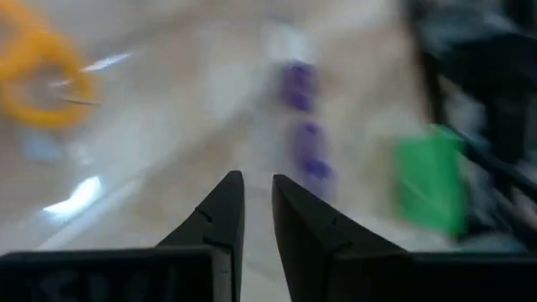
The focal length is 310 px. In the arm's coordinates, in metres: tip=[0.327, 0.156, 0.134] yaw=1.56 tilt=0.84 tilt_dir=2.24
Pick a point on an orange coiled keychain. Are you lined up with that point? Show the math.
Orange coiled keychain: pixel (36, 45)
Where the gripper would land if lowered vertically: (127, 182)
Gap right in the picture ~ -0.058 m
Gap up in the picture ~ 0.077 m
Picture right, in the arm's axes = (cos(yaw), sin(yaw)) = (cos(1.56), sin(1.56)) = (0.011, 1.000)
Picture up, in the arm's axes = (-sin(yaw), cos(yaw)) = (-1.000, 0.011)
Move = gap right * picture right + gap up * picture up = -0.058 * (0.011, 1.000) + 0.077 * (-1.000, 0.011) = (-0.078, -0.057) m
New position = tip + move = (0.327, 0.156) + (-0.078, -0.057) = (0.249, 0.099) m
Length of the move = sqrt((-0.078)**2 + (-0.057)**2) = 0.097 m
Lined up (within 0.02 m)? 0.097 >= 0.02, so no
